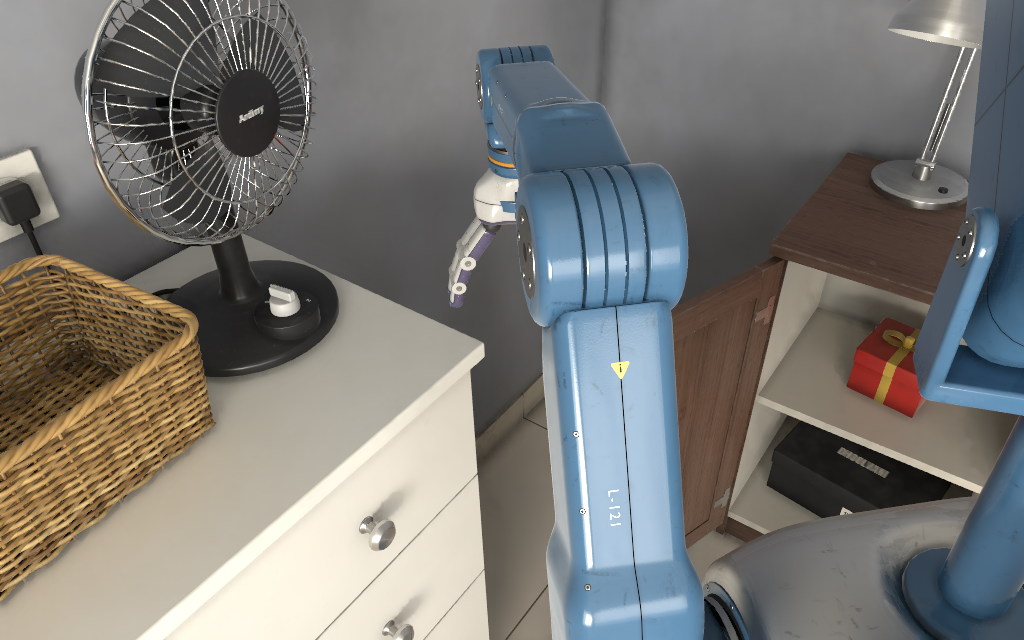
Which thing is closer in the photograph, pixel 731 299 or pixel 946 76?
pixel 731 299

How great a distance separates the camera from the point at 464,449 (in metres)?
0.931

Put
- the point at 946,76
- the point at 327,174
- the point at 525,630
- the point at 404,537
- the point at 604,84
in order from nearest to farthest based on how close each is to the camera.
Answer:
the point at 404,537 < the point at 327,174 < the point at 946,76 < the point at 525,630 < the point at 604,84

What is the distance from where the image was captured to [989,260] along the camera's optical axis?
1.183 feet

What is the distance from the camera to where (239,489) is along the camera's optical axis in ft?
2.284

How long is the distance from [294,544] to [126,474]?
160 millimetres

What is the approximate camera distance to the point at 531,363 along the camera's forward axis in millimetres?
2038

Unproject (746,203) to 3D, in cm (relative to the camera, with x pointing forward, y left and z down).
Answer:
(175.7, -53.6, -26.6)

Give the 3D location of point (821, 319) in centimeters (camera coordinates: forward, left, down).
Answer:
(171.0, -68.9, -0.1)

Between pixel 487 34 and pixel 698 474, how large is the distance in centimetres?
93.1

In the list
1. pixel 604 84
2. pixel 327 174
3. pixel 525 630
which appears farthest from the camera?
pixel 604 84

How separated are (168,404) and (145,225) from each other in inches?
6.33

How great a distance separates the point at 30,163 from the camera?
831mm

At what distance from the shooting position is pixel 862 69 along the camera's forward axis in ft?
4.812

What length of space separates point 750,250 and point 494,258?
2.011ft

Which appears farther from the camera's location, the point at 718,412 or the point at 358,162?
the point at 718,412

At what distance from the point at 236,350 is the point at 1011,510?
69.8cm

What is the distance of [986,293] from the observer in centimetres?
38.2

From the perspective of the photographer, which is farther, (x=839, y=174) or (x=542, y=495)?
(x=542, y=495)

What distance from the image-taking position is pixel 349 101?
1.188 meters

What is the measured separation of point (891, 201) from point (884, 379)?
0.338 m

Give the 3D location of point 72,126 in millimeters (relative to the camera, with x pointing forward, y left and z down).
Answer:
(862, 493, -217)

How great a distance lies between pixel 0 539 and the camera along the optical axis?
582 mm
